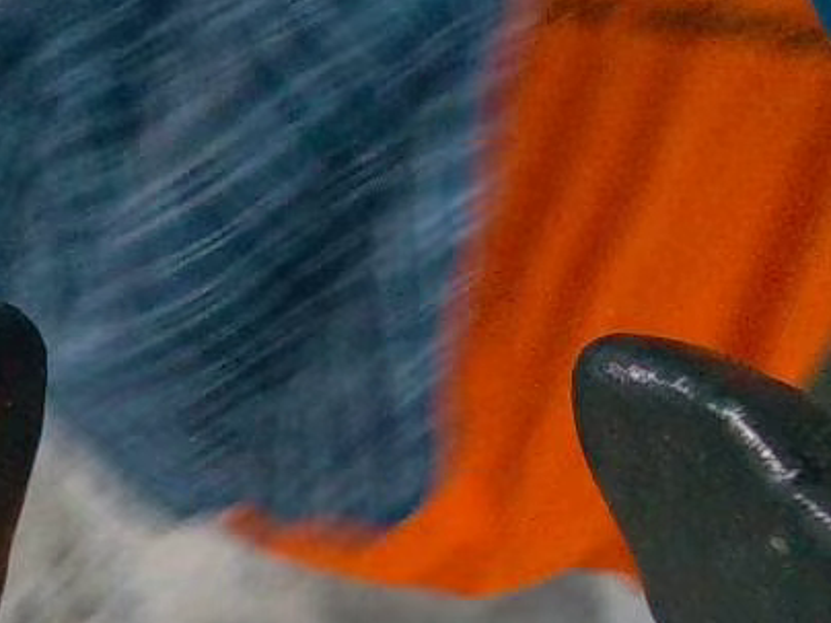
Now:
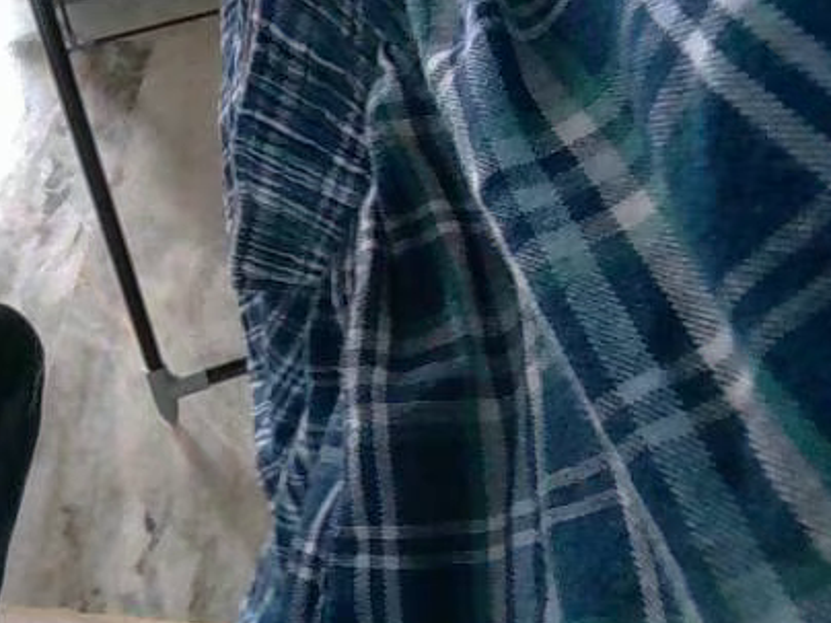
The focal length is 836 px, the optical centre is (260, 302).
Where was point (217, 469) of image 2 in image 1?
out of view
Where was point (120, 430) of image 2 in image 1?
out of view
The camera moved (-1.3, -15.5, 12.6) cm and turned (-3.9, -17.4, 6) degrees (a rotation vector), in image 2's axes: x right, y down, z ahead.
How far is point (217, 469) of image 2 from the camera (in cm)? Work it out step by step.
In image 1: out of view, so can't triangulate
Depth ~ 80.9 cm
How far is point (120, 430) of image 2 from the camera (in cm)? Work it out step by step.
In image 1: out of view, so can't triangulate
Depth ~ 84.2 cm
